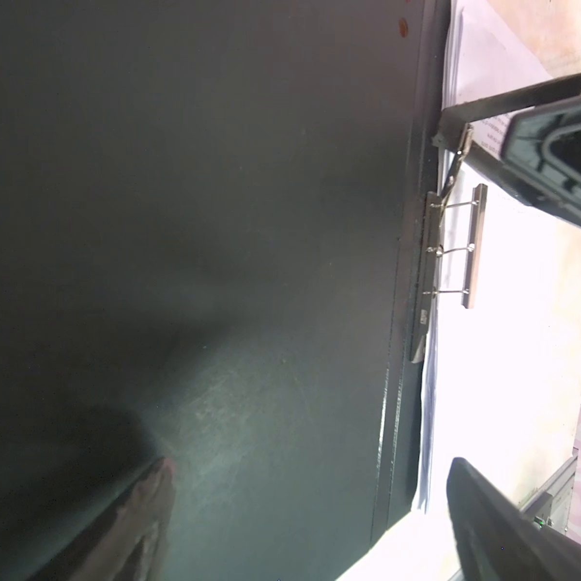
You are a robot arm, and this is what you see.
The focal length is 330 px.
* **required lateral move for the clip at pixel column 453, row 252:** right
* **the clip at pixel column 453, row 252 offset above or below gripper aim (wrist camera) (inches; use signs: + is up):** +0.7
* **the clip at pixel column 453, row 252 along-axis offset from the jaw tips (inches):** 4.8
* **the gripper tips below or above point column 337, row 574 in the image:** above
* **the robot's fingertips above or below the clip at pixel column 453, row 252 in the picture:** below
